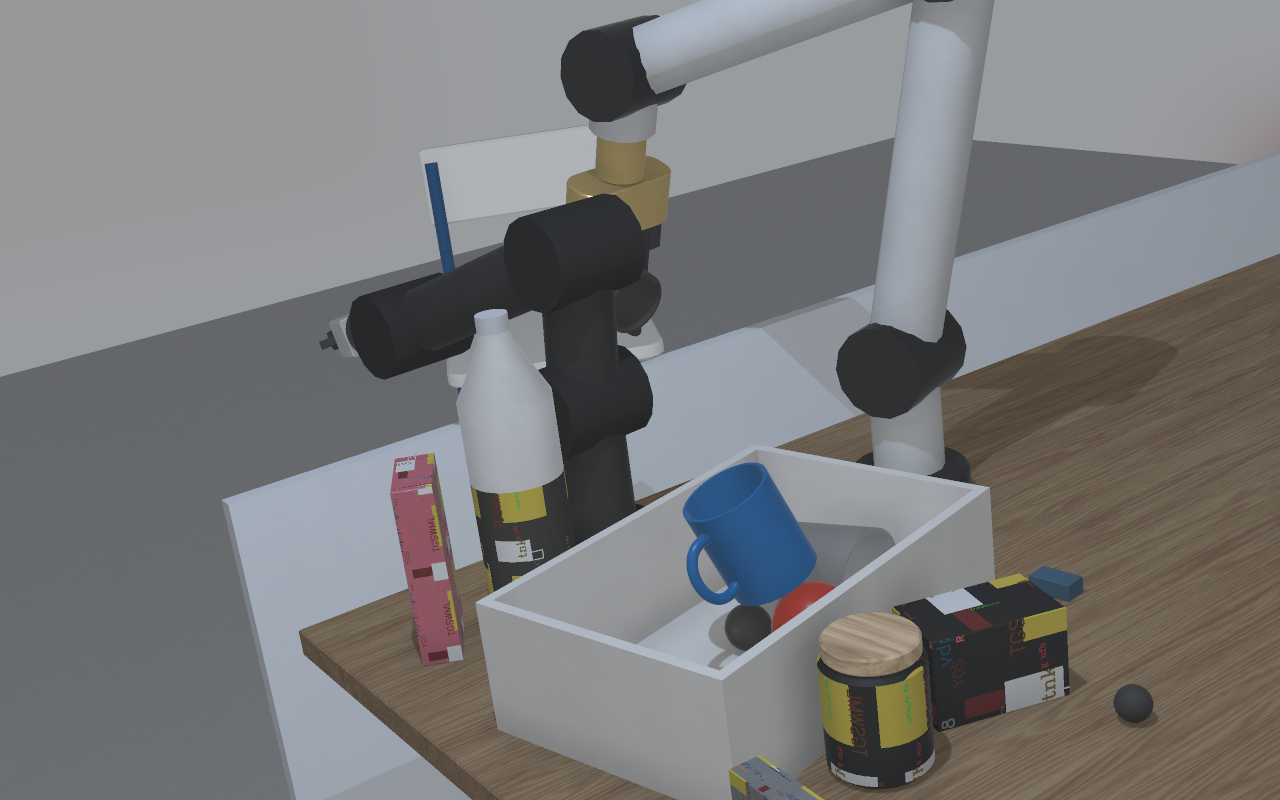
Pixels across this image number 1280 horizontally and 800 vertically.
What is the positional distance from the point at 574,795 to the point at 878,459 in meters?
0.58

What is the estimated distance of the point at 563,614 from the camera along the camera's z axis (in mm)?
1337

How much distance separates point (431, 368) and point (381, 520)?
3071 millimetres

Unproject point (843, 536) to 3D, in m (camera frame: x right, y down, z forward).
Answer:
(0.180, 0.121, 1.370)

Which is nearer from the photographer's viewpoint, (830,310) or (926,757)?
(926,757)

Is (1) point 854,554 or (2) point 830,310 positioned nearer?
(1) point 854,554

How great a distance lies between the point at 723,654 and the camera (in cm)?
137.7

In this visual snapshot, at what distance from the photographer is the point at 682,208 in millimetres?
6451

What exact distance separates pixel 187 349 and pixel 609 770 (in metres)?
4.39

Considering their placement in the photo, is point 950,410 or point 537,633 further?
point 950,410

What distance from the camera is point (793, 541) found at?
4.309 feet

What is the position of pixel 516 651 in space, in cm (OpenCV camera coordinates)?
(-10.0, 20.4, 125.4)

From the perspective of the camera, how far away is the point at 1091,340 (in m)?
2.07

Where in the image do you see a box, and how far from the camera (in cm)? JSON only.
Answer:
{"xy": [991, 649], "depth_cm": 121.2}

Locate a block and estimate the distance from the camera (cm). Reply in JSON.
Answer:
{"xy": [1057, 583], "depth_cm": 139.6}

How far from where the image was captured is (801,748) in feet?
3.90

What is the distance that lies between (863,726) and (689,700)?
0.425 ft

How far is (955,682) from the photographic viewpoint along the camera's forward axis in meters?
1.21

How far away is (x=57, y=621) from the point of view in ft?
10.87
